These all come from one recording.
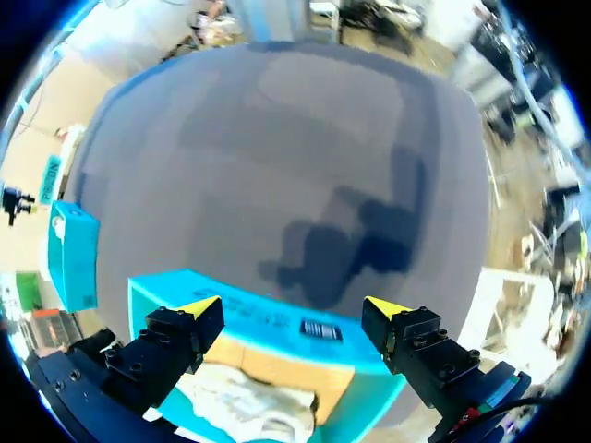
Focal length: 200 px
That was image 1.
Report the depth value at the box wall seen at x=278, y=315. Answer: 25.3 centimeters
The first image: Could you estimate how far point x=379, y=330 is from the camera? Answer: 8.4 centimeters
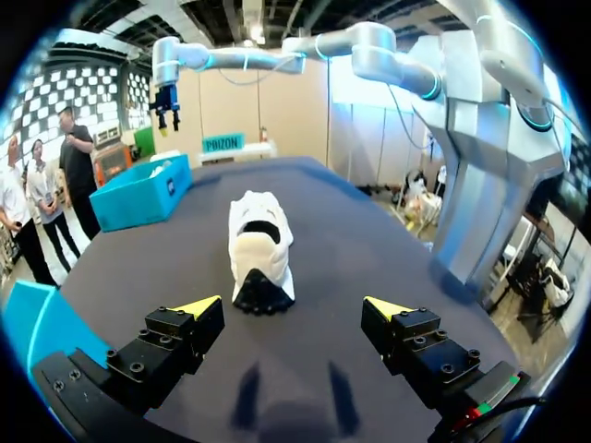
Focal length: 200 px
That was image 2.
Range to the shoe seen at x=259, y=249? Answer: 22.0 centimeters
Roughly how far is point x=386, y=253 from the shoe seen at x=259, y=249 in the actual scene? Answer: 27.8 centimeters
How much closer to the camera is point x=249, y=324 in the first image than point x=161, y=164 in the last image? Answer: 50.1 centimeters
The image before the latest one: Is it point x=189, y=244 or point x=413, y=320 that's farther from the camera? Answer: point x=189, y=244
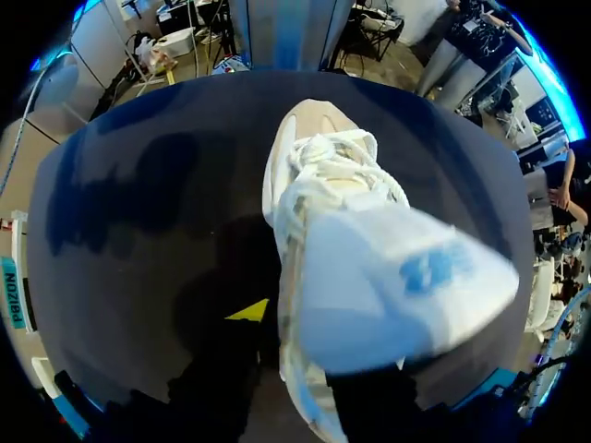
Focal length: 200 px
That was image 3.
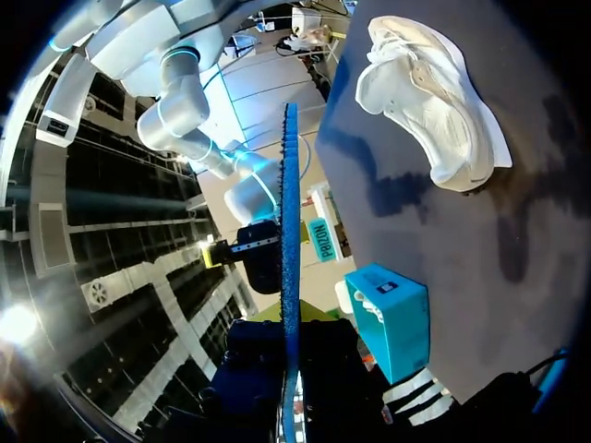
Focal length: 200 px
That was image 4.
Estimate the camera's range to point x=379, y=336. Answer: 64.9 centimeters
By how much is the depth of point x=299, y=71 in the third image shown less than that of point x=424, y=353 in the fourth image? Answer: 16.5 centimeters
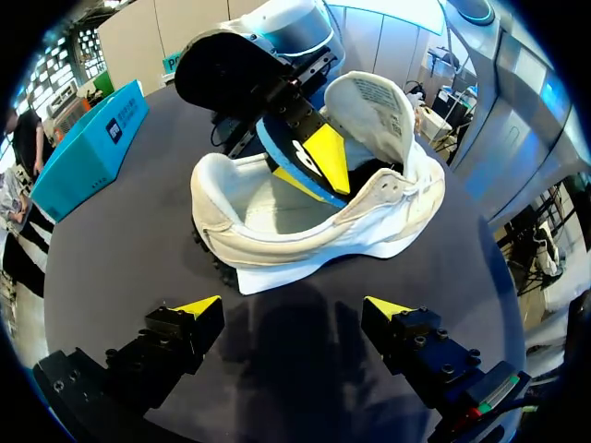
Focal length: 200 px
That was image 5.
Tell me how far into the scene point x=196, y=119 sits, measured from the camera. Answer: 35.0 centimeters
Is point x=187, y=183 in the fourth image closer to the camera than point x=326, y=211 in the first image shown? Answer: no
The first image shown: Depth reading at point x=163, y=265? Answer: 33.2 centimeters
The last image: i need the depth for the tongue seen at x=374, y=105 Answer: 10.7 centimeters
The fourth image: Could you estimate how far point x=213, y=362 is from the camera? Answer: 495.8 centimeters
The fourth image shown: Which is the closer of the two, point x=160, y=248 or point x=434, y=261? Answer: point x=434, y=261
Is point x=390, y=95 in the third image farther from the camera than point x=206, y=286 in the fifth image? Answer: yes
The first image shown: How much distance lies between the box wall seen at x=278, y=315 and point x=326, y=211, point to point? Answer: 17.4 centimeters
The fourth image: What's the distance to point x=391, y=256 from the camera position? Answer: 56.6 centimeters
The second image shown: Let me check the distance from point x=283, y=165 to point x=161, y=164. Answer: 60.8 centimeters
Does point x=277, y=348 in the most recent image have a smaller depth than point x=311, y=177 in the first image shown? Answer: yes
